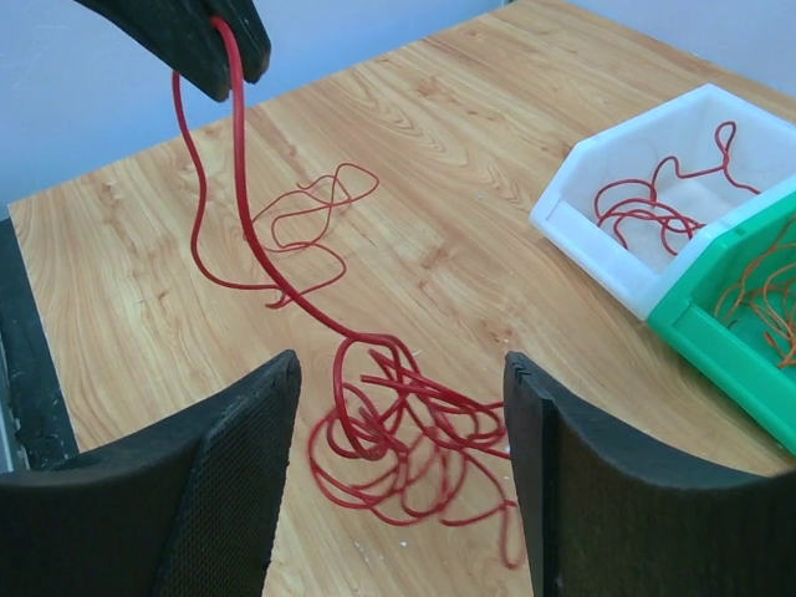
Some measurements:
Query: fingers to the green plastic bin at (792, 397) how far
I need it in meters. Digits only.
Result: 0.251
